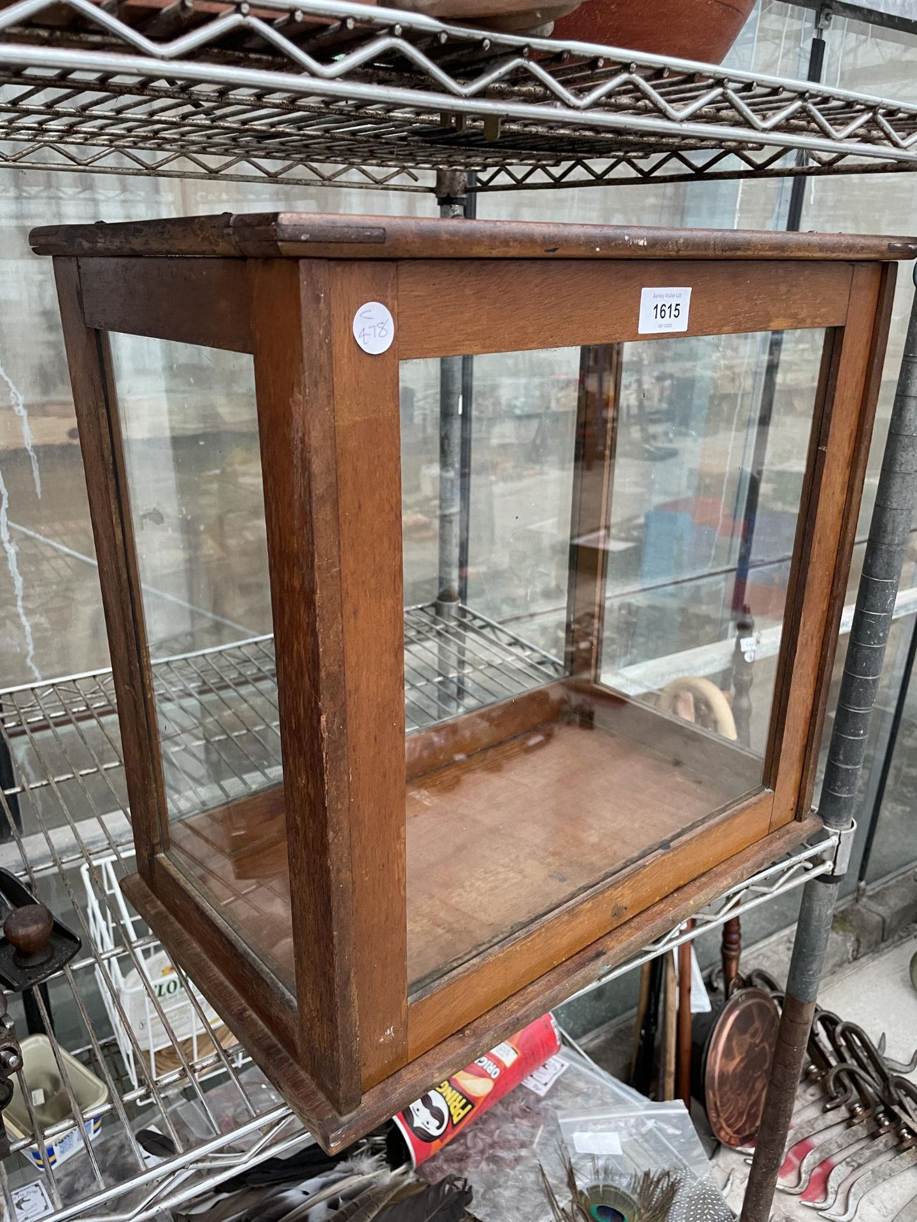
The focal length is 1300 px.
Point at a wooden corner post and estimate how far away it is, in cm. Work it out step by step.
Location: (334, 657)
Edges: (316, 259), (352, 1109)
Apparent size = √((352 - 316)² + (1109 - 259)²) = 851 px
Real size ≈ 45.0 cm
Depth = focal length · real size / apparent size = 1300 · 45.0 / 851 = 68.7 cm
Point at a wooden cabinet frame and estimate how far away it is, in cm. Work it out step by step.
Location: (363, 632)
Edges: (349, 1138), (488, 229)
Apparent size = √((488 - 349)² + (1138 - 229)²) = 920 px
Real size ≈ 52.2 cm
Depth = focal length · real size / apparent size = 1300 · 52.2 / 920 = 73.8 cm
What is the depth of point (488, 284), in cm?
68.4
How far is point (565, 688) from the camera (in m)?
1.143
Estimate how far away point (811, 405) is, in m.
0.908
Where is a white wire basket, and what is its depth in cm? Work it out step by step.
Location: (138, 990)
Edges: (85, 865), (204, 1075)
Apparent size = √((204 - 85)² + (1075 - 865)²) = 241 px
Real size ≈ 23.7 cm
Depth = focal length · real size / apparent size = 1300 · 23.7 / 241 = 127.8 cm
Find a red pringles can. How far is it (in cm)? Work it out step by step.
Location: (474, 1089)
Edges: (405, 1144), (555, 1025)
Apparent size = √((555 - 405)² + (1144 - 1025)²) = 191 px
Real size ≈ 19.4 cm
Depth = focal length · real size / apparent size = 1300 · 19.4 / 191 = 132.0 cm
